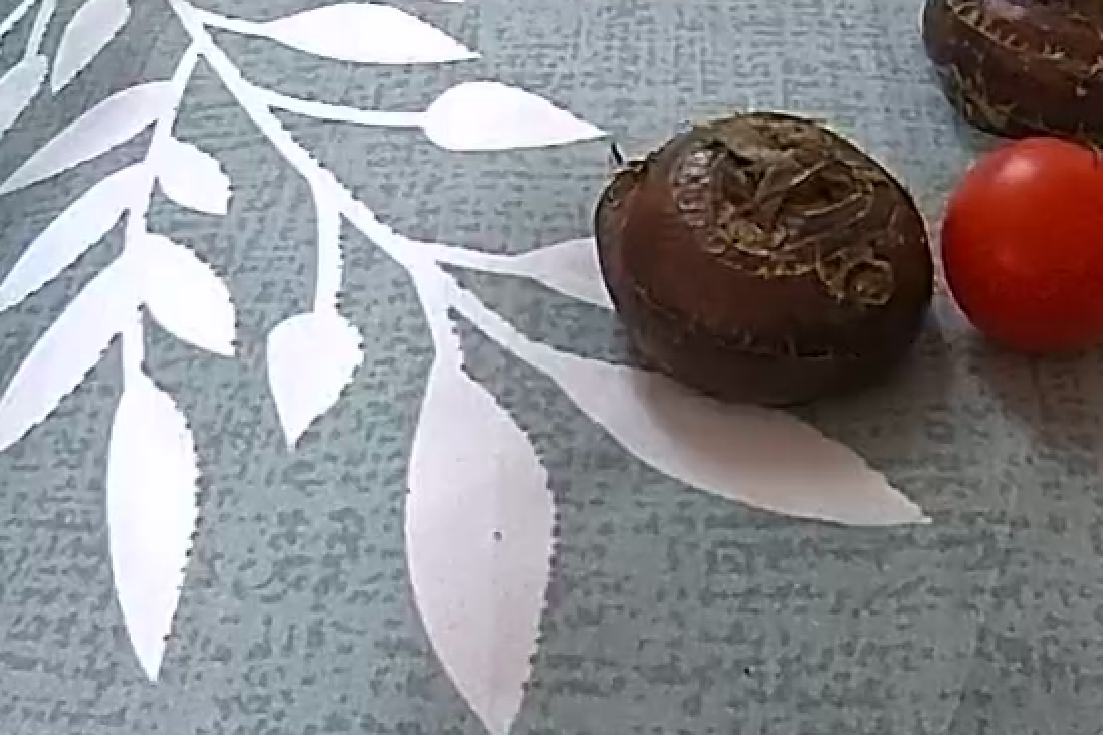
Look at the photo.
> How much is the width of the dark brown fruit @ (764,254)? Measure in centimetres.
Roughly 3.8 cm.
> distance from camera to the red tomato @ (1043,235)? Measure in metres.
Roughly 0.143 m.
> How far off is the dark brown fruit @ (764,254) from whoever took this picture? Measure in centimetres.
Roughly 14.0 cm.
